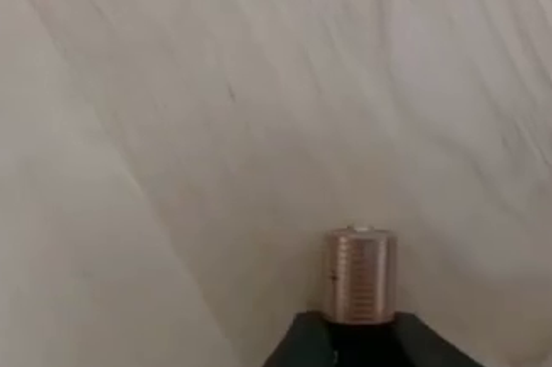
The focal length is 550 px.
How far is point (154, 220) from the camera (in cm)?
9.8
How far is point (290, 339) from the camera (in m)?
0.09
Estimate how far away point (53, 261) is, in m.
0.10
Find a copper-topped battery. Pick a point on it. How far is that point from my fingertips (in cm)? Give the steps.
Where the fingertips would meet: at (362, 333), depth ≈ 10.9 cm
Copper-topped battery: at (359, 278), depth ≈ 9.4 cm
Forward = object depth − fingertip depth = 9.4 − 10.9 = -1.5 cm
Right of the fingertips ≈ -0.2 cm
Down from the fingertips ≈ -1.2 cm
Distance = √(forward² + right² + down²) = √((-1.5)² + (-0.2)² + (-1.2)²) = 1.9 cm
